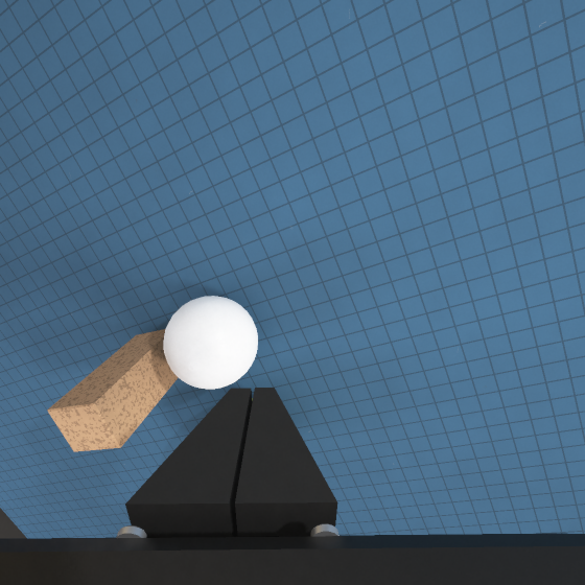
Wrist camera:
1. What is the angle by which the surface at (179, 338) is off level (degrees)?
36
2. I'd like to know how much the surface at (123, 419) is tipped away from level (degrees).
90
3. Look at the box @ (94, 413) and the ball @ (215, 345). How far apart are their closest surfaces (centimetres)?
1.5
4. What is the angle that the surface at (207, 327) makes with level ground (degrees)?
51
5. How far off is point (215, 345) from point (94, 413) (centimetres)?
7.0
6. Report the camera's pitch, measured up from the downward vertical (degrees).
27
